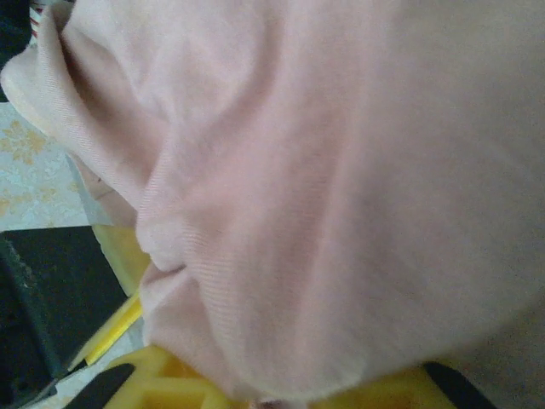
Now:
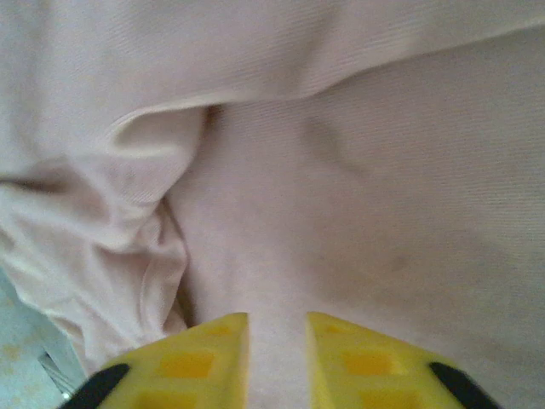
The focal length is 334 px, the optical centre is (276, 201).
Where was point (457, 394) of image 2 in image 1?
on the gripper
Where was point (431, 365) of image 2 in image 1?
on the gripper
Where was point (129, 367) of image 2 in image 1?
on the gripper
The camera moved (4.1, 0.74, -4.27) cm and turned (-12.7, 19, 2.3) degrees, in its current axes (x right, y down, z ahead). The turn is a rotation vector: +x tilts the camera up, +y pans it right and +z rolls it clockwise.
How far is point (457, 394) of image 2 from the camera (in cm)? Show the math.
Same point in image 1: it moves with the camera, so can't triangulate
Depth: about 5.4 cm
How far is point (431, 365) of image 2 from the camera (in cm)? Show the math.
Same point in image 1: it moves with the camera, so can't triangulate
Depth: about 6.3 cm
